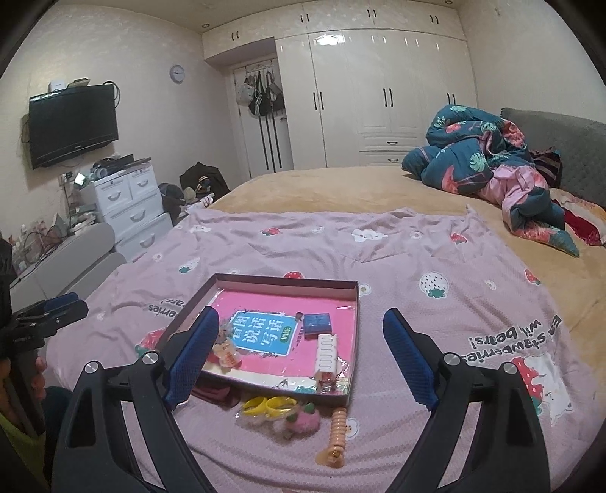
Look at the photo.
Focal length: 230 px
the spot at pixel (110, 215) depth from viewpoint (m): 1.07
the spot at pixel (239, 400) depth from viewpoint (m): 0.25
the spot at pixel (367, 85) depth from viewpoint (m): 2.04
the spot at pixel (320, 426) depth from viewpoint (m): 0.22
the spot at pixel (336, 130) depth from viewpoint (m): 2.39
the spot at pixel (280, 149) depth from viewpoint (m): 3.19
spatial distance the spot at pixel (239, 400) to the spot at pixel (110, 215) (m): 1.43
d(the spot at pixel (367, 85), the spot at pixel (320, 426)) (m): 2.82
